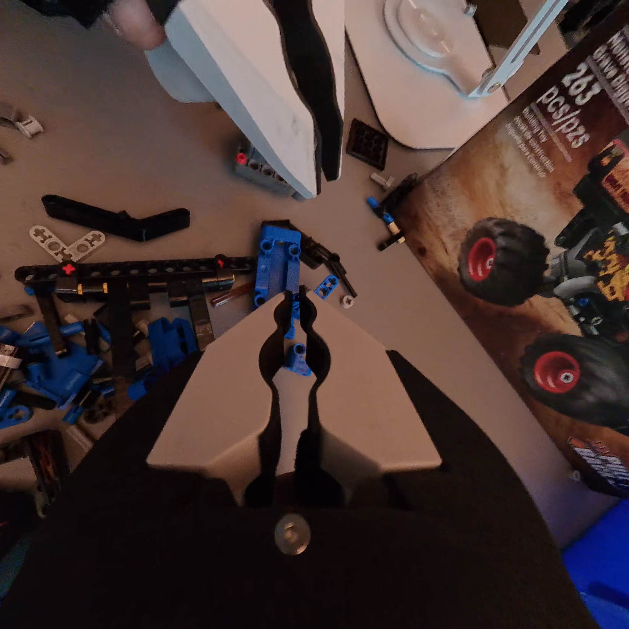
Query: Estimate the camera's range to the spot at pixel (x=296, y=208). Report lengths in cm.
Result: Approximately 20.0cm.
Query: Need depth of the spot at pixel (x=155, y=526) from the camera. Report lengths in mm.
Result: Approximately 47mm.
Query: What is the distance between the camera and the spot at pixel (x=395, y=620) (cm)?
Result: Approximately 4.1cm.
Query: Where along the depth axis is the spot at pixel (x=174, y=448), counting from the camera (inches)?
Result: Approximately 2.5in.
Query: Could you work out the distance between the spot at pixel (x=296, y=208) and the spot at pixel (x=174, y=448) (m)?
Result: Approximately 0.168m.
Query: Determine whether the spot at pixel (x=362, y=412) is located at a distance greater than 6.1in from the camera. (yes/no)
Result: No.
